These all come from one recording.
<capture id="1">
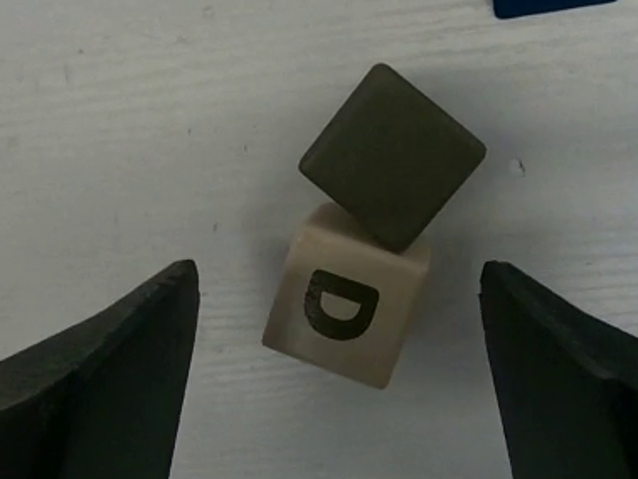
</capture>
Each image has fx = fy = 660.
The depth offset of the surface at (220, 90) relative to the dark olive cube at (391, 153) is 3.2 cm.
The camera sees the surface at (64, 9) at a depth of 16.9 cm.
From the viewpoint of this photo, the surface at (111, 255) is 18.1 cm away.
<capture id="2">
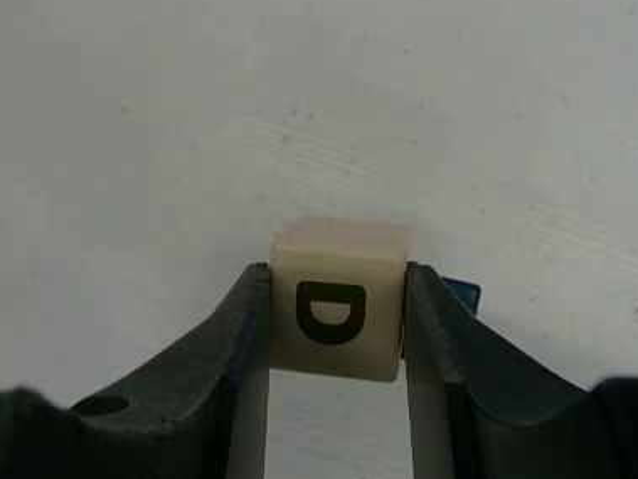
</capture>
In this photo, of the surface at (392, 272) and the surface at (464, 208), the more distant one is the surface at (464, 208).
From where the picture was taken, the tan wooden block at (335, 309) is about 14.7 cm away.
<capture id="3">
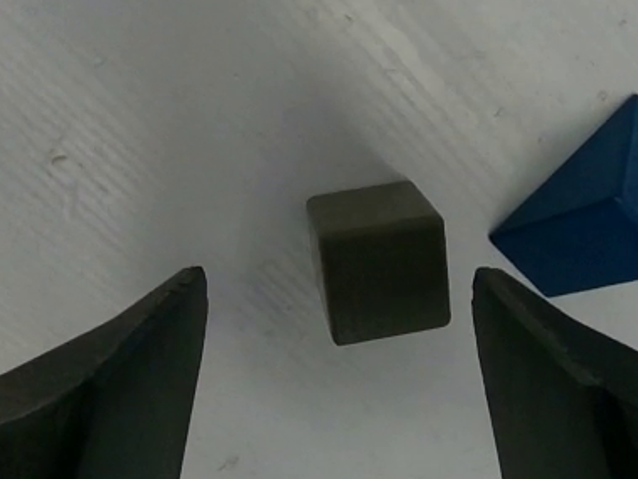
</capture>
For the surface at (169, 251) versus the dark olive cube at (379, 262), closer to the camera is the dark olive cube at (379, 262).
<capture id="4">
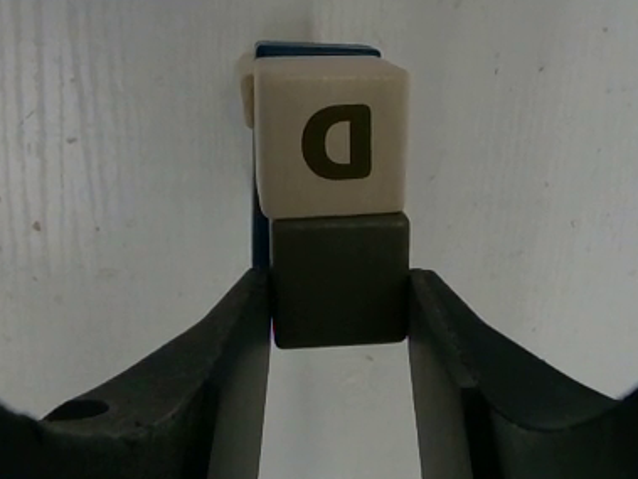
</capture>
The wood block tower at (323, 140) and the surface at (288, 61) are 2.0 cm apart.
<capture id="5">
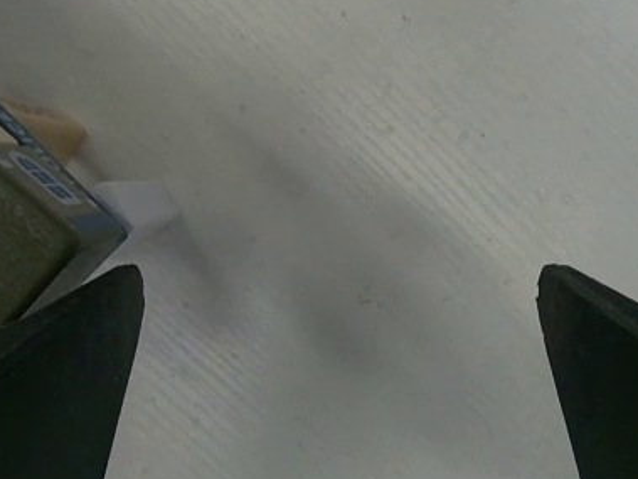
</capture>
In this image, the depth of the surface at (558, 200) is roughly 22.3 cm.
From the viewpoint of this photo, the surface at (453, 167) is 22.2 cm away.
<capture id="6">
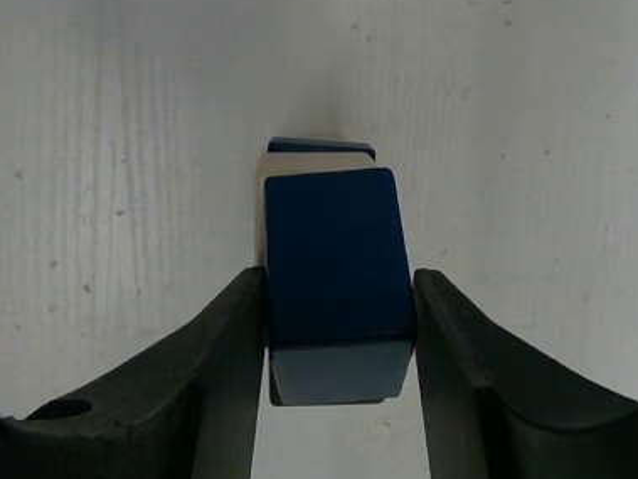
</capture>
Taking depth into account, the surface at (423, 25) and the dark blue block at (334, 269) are 14.2 cm apart.
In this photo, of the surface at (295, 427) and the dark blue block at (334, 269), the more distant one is the surface at (295, 427).
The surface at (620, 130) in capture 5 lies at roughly 22.0 cm from the camera.
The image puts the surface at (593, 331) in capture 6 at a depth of 27.4 cm.
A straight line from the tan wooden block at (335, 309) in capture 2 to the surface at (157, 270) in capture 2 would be 19.5 cm long.
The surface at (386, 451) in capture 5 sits 23.1 cm from the camera.
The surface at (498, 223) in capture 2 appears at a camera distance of 29.0 cm.
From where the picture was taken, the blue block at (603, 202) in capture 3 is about 15.4 cm away.
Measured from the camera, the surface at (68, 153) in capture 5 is 21.9 cm away.
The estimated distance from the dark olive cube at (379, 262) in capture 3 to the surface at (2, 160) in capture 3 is 9.4 cm.
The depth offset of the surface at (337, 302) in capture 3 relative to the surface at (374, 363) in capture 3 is -4.1 cm.
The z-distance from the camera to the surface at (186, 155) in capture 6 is 25.3 cm.
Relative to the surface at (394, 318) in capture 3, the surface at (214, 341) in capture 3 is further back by 2.9 cm.
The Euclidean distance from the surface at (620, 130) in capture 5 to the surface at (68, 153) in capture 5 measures 18.6 cm.
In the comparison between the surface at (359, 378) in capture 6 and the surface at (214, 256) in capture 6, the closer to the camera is the surface at (359, 378) in capture 6.
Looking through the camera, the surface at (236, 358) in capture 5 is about 22.8 cm away.
